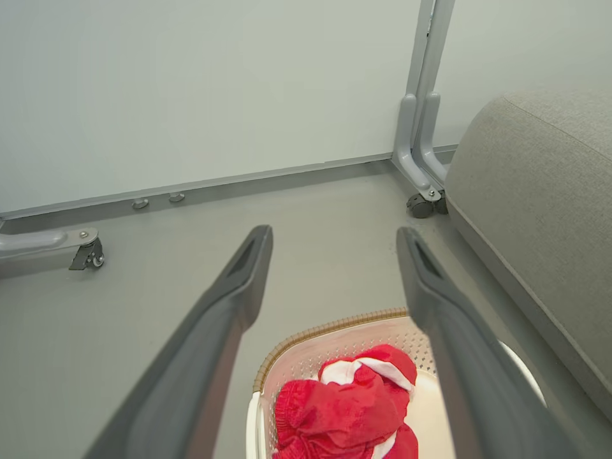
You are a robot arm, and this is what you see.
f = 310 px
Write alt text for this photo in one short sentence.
A two-fingered gripper hovers over a basket holding red and white fabric on a grey floor.
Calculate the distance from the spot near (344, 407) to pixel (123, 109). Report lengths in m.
0.690 m
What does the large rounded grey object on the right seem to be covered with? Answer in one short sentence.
It seems to be covered in woven fabric.
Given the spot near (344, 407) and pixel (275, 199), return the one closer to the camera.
the spot near (344, 407)
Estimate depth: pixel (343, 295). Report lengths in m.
0.639 m
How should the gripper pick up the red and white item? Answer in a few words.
Pinch a raised fold and lift.
